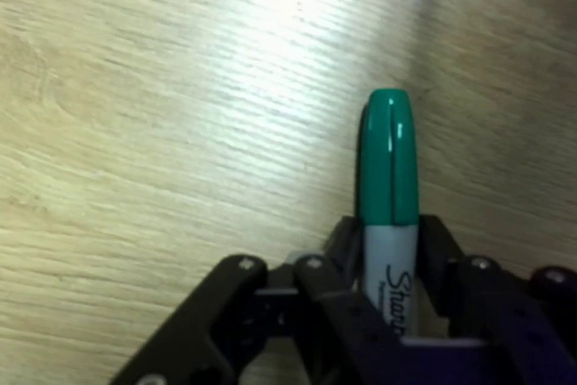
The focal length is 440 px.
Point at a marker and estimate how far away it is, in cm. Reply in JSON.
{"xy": [388, 206], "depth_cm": 16.0}
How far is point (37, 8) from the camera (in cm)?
17.0
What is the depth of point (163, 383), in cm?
8.2
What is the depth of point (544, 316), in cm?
9.6
